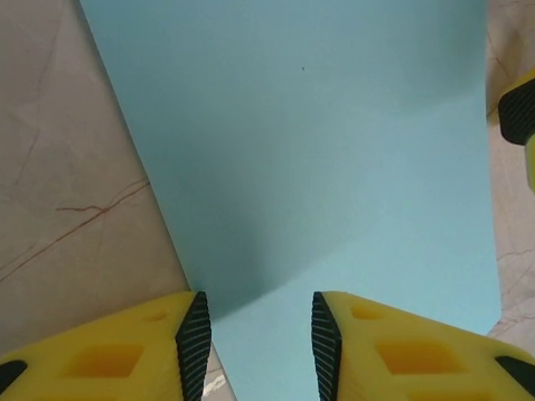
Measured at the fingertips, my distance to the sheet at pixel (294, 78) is two inches.
